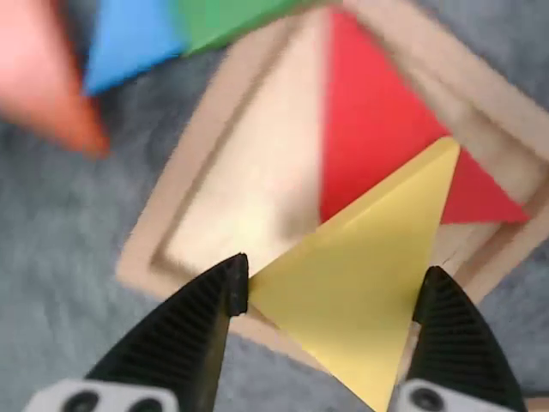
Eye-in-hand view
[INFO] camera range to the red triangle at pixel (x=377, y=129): 11.9 cm
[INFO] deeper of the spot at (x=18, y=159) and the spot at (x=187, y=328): The spot at (x=18, y=159)
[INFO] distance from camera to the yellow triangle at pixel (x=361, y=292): 11.8 cm
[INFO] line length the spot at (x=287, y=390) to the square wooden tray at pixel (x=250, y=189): 10.1 cm
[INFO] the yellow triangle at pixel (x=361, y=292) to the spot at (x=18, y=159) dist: 12.3 cm
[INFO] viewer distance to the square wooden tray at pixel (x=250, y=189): 13.5 cm
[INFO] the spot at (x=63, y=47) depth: 10.9 cm
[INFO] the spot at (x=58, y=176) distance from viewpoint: 13.5 cm
